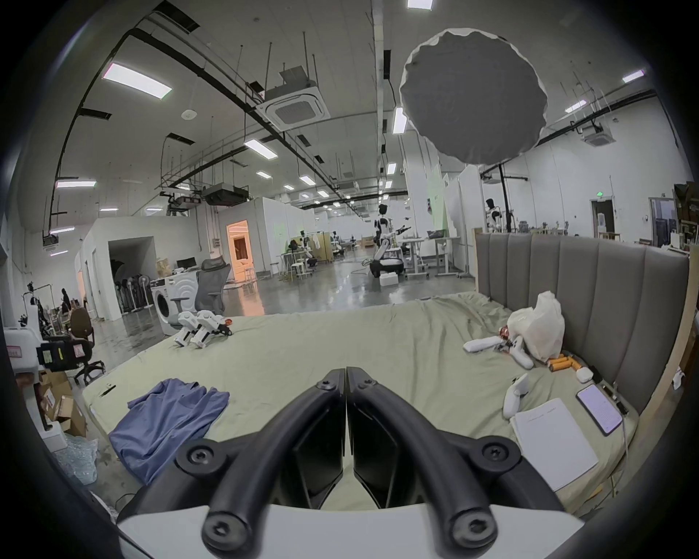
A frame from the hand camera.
**Question:** how far away is pixel <172, 240> from pixel <346, 190>
[m] No need to be exact.
**Answer:** 6.8 m

**Question:** From pixel <410, 272>, how far is pixel <206, 148> in m? No need to be exact.
**Answer:** 7.5 m

**Question:** Please determine how far apart pixel <280, 219> and pixel <305, 317> are. [m] No need to be exact.
**Answer:** 7.0 m

**Question:** How far back from the lens is pixel <410, 272> in m? No need to be exact.
**Answer:** 4.0 m

**Question:** Of pixel <482, 367> and pixel <280, 219>, which sits deeper in the scene?
**Answer:** pixel <280, 219>

**Question:** So how far away from us is pixel <172, 240> in this picture in m? No need to be exact.
**Answer:** 5.3 m

